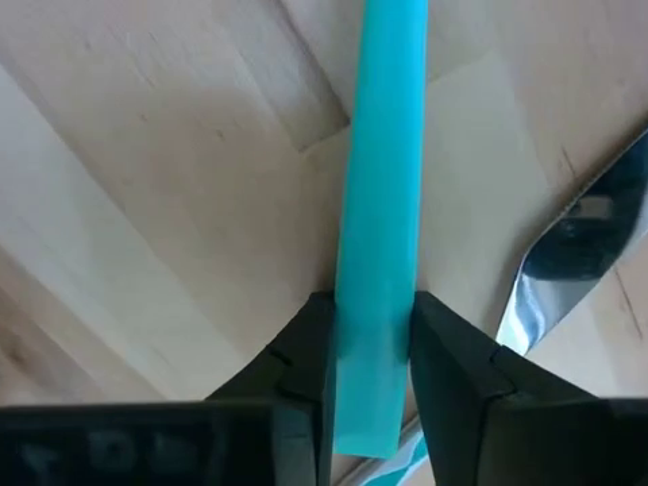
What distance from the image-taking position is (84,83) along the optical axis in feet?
0.269

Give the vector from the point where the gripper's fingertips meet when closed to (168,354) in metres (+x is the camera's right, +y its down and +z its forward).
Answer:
(-0.053, 0.010, 0.004)

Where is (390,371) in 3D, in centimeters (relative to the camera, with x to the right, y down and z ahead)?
(1.5, 2.8, 9.7)

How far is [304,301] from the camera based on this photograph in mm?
104

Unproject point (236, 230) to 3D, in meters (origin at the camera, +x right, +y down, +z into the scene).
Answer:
(-0.019, -0.003, 0.095)

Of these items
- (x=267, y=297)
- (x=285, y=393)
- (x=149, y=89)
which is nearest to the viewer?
(x=285, y=393)

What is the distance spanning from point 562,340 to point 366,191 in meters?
0.066

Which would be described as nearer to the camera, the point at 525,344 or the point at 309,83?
the point at 309,83

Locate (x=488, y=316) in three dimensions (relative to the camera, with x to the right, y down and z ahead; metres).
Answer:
(0.039, 0.018, 0.104)

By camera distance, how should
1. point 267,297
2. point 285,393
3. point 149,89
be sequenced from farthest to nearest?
1. point 267,297
2. point 149,89
3. point 285,393

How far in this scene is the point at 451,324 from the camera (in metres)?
0.083

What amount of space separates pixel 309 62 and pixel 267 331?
0.062 meters

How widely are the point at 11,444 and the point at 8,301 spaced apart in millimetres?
86

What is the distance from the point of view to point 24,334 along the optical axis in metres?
0.112

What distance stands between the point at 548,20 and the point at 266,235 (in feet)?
0.217

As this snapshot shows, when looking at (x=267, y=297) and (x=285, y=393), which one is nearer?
(x=285, y=393)

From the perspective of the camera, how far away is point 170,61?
79 mm

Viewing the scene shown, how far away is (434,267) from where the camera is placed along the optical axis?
98 mm

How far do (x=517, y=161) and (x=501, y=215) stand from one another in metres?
0.012

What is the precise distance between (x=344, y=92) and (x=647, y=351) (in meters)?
0.099

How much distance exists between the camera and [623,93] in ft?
0.259

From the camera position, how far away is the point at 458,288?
100 mm

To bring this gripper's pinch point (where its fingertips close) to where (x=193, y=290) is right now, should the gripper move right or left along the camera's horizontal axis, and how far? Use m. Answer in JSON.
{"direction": "left", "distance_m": 0.044}

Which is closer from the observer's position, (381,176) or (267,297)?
(381,176)

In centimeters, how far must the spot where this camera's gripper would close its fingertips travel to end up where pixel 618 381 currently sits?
6.6

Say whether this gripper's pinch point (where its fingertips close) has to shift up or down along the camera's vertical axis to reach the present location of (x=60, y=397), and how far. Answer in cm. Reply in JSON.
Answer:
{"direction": "down", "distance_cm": 2.4}

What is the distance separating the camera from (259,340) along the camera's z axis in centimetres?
11.0
